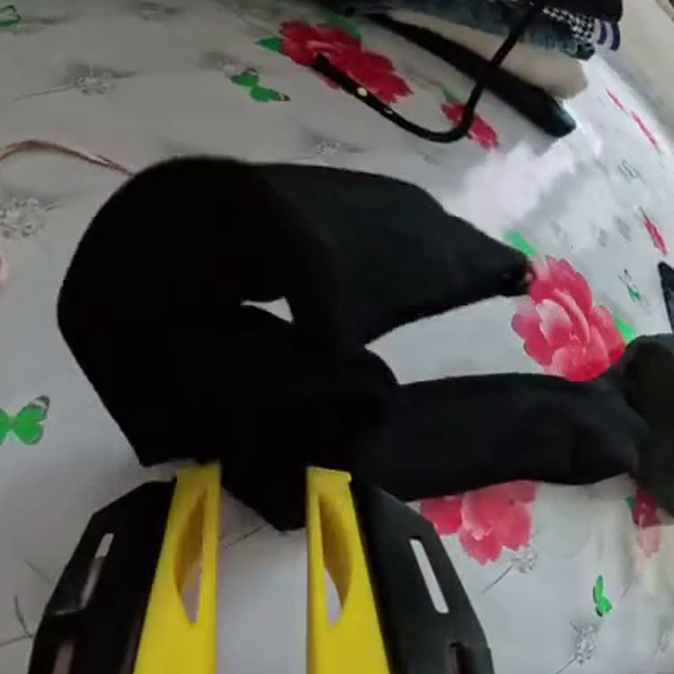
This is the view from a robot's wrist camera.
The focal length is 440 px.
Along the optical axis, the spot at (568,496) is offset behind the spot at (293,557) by 13.7 cm.
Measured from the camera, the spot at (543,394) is 36.5 cm away.
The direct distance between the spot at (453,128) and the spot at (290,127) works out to 23.9 cm.
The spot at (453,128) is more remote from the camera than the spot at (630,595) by 15.7 cm.
